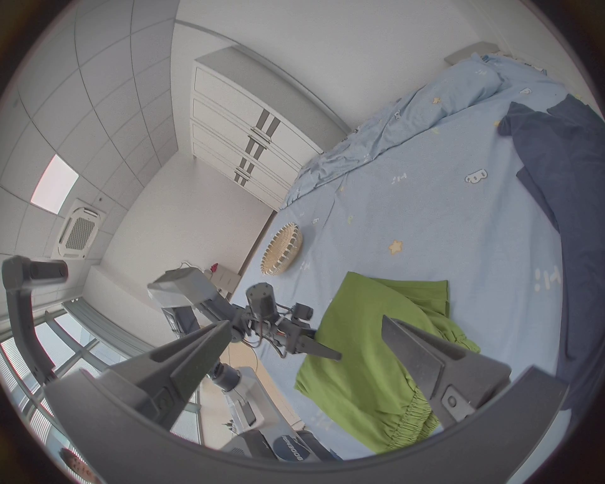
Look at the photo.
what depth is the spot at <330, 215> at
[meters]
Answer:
0.66 m.
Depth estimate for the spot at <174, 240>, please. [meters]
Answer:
2.94 m.
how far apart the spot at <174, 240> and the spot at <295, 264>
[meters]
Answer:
3.52 m.
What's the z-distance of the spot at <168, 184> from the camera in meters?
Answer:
2.93 m.
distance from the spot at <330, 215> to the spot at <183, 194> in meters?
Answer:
3.78 m.
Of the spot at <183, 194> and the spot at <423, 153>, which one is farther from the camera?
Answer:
The spot at <183, 194>.
